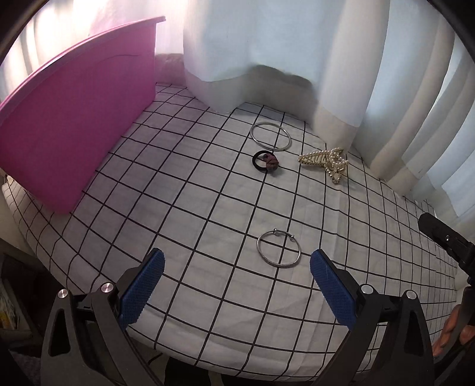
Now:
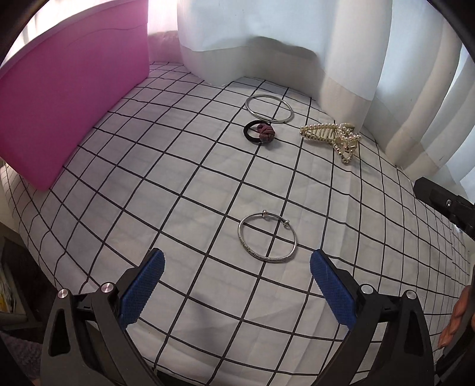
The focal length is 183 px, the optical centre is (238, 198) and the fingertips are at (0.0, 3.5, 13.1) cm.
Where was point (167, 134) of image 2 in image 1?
[186, 163]
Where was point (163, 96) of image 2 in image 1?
[174, 124]
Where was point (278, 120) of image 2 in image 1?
[279, 148]
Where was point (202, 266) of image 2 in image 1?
[231, 275]
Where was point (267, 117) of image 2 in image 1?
[270, 145]
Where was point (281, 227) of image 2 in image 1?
[288, 240]
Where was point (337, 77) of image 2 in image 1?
[330, 107]
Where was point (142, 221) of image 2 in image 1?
[177, 243]
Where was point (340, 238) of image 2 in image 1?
[332, 246]
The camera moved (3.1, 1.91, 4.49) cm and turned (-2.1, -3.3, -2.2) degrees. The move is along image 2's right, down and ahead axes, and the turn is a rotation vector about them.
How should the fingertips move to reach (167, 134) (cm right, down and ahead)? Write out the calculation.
Same point in image 1: (186, 163)
Lens distortion: too large to triangulate
Depth by eye ≈ 20.5 cm
Right of the camera ≈ -8.7 cm
Down from the camera ≈ -8.0 cm
Offset = (right, down, depth) − fingertips = (-8.7, -8.0, 20.5) − (0.0, 3.5, 13.1) = (-8.7, -11.5, 7.4) cm
Between the fingers? no
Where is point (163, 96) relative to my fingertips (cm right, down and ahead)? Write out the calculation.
Same point in image 1: (174, 124)
Lens distortion: too large to triangulate
Depth by eye ≈ 24.4 cm
Right of the camera ≈ -12.0 cm
Down from the camera ≈ -16.4 cm
Offset = (right, down, depth) − fingertips = (-12.0, -16.4, 24.4) − (0.0, 3.5, 13.1) = (-12.0, -19.9, 11.3) cm
Between the fingers? no
